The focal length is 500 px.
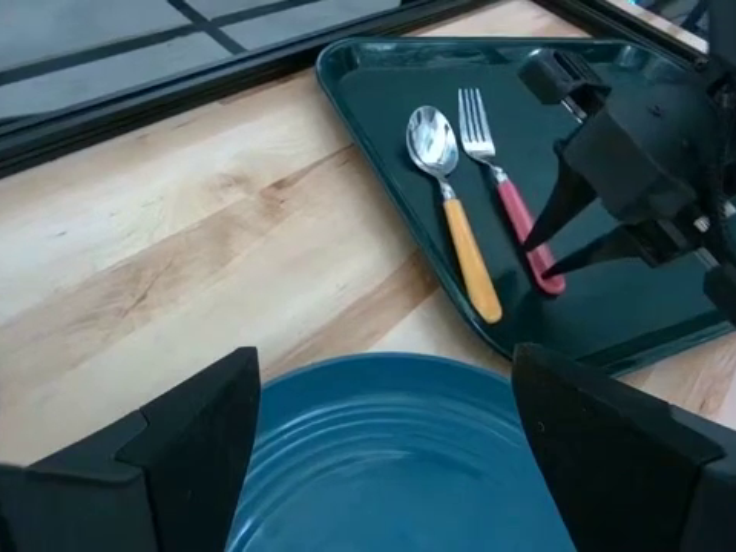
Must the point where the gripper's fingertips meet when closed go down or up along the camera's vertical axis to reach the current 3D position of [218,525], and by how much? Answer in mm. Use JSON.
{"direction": "down", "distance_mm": 20}

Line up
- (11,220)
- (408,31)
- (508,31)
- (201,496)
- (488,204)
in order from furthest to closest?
(508,31) → (408,31) → (488,204) → (11,220) → (201,496)

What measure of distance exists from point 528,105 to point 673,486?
500mm

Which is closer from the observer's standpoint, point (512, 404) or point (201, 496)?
point (201, 496)

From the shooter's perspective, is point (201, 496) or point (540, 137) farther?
point (540, 137)

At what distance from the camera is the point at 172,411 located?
0.07 m

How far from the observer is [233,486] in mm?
86

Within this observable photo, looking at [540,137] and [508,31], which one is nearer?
[540,137]

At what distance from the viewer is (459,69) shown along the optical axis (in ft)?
1.70

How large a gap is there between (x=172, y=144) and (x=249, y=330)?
164mm

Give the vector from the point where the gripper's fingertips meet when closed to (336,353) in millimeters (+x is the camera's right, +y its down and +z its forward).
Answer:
(-22, 23, 170)

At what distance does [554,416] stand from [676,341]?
30.3 cm

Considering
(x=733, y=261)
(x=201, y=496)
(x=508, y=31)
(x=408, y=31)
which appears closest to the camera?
(x=201, y=496)

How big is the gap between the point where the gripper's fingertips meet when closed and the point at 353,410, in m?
0.14

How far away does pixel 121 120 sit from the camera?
34.5cm

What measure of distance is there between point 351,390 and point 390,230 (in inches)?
5.44

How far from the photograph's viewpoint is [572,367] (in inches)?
3.65

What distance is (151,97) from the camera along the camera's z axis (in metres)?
0.36

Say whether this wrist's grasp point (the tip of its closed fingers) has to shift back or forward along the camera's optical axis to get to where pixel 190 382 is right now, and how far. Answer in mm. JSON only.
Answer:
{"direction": "back", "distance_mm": 26}

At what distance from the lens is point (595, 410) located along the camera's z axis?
7.8 cm

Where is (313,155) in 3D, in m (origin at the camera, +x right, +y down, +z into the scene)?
(-0.042, -0.092, 0.380)

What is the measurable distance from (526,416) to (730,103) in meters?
0.21

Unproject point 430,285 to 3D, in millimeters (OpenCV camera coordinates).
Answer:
(40, 7, 328)

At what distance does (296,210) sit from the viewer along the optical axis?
0.34m

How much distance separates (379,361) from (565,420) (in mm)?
165

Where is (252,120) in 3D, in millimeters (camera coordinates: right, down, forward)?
(-92, -123, 389)

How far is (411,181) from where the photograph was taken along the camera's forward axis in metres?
0.39
